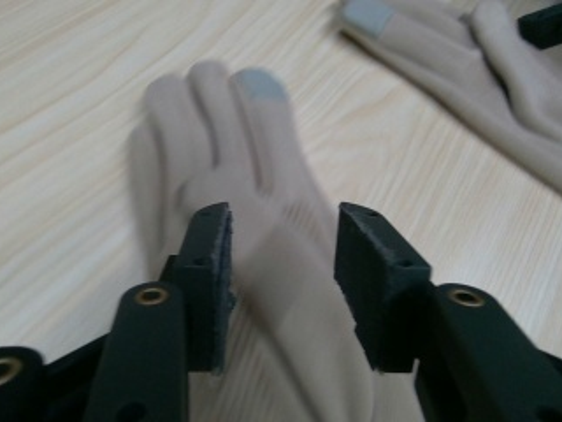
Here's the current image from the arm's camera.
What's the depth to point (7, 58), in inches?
6.9 inches
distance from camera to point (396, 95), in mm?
217 millimeters
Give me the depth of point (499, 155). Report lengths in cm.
21.2 centimeters
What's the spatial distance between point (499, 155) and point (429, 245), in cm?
7.6 centimeters
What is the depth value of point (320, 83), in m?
0.210 meters
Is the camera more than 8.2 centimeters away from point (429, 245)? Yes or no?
yes
